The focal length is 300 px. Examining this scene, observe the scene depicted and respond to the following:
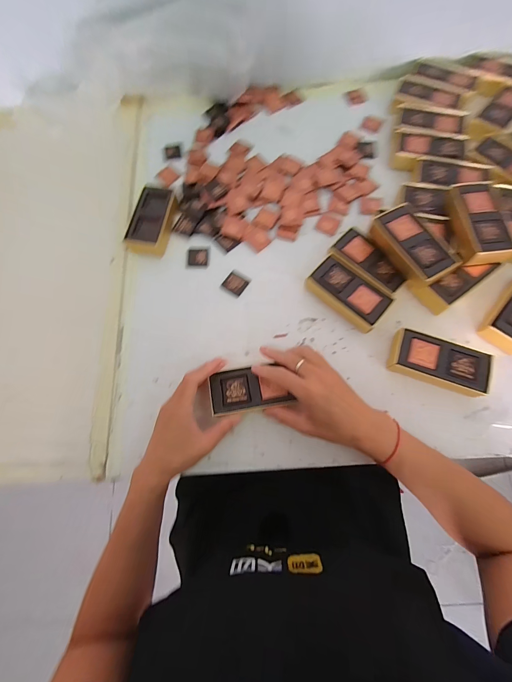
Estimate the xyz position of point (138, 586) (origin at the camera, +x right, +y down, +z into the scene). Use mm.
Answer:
(-139, 289, 349)

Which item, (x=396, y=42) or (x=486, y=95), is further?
(x=396, y=42)

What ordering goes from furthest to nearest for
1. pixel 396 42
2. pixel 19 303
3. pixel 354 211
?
pixel 396 42 → pixel 19 303 → pixel 354 211

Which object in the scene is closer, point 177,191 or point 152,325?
point 152,325

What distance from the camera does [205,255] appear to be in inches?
18.62

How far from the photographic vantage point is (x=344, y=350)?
0.417 metres

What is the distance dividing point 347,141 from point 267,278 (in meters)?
0.315

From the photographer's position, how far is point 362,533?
1.613ft

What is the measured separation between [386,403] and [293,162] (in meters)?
0.438

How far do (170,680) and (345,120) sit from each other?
81.6 cm

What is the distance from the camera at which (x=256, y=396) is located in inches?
14.64

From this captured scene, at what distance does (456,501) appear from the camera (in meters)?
0.314

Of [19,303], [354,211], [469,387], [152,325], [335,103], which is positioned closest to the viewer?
[469,387]

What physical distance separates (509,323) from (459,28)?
1.276 meters

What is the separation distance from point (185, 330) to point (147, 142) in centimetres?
40.0

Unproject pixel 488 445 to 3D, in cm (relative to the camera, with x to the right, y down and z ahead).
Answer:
(29.1, 13.1, 37.0)

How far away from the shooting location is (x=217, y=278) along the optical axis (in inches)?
18.15

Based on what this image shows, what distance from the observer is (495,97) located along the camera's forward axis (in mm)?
526

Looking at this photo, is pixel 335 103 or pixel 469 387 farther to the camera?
pixel 335 103

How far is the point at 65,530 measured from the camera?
129.2cm

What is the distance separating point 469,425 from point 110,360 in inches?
19.40

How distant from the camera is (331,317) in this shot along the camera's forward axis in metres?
0.432

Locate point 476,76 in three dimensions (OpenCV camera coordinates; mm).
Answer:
(401, -481, 539)
